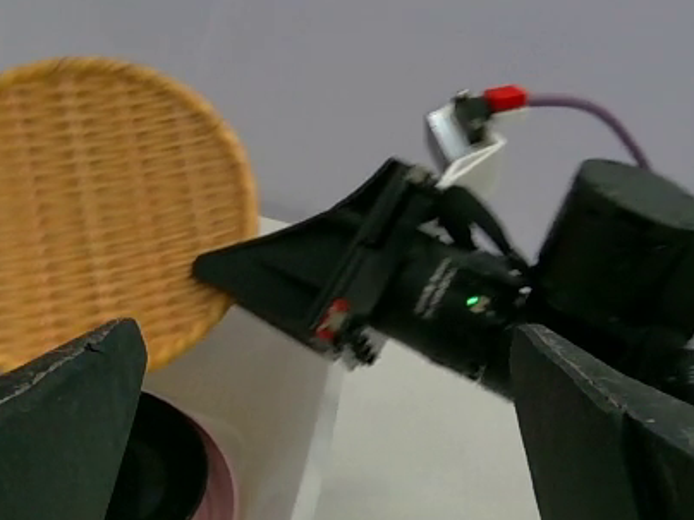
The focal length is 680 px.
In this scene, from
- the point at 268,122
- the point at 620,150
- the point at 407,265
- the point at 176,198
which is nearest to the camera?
the point at 407,265

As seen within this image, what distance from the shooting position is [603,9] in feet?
2.307

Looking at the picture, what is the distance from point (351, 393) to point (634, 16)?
1.626 feet

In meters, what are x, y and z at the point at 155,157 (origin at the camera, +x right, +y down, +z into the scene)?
(-0.103, -0.056, 0.364)

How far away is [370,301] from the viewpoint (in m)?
0.308

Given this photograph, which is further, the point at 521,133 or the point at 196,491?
the point at 521,133

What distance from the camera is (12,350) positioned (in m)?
0.315

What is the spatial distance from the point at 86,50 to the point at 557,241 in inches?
21.59

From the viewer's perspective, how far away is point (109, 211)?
352 millimetres

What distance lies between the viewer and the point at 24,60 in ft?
2.147

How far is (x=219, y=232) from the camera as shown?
1.174ft

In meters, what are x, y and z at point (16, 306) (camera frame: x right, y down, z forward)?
(-0.161, 0.023, 0.326)

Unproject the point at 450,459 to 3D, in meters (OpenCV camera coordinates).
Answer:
(0.098, 0.187, 0.631)

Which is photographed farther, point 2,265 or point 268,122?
point 268,122

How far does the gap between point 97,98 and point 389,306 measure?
195mm

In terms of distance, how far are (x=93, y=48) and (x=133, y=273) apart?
402 mm

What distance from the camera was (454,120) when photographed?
13.99 inches

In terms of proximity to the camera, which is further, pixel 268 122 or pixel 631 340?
pixel 268 122

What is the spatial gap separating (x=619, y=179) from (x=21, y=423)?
241 millimetres

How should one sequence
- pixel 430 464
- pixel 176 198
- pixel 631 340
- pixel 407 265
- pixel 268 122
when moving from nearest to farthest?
pixel 631 340 < pixel 407 265 < pixel 176 198 < pixel 430 464 < pixel 268 122

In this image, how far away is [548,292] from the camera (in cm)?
28.5

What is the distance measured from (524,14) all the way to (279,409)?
0.481 m

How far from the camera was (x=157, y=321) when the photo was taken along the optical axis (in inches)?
13.38
